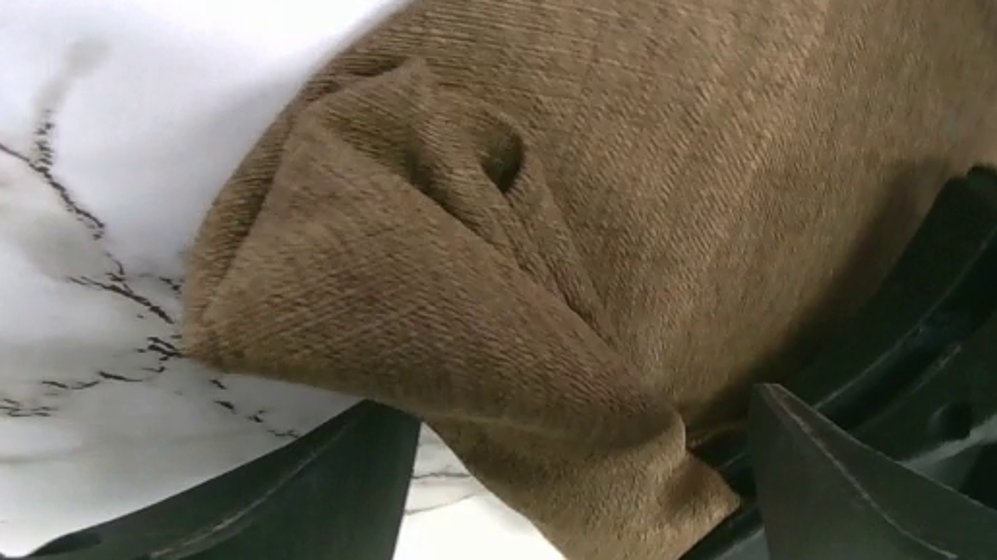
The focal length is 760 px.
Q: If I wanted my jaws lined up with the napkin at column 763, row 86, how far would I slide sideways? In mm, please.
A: Right by 38 mm
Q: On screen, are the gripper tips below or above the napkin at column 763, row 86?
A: Below
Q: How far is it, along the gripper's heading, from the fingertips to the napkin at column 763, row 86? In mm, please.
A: 56 mm
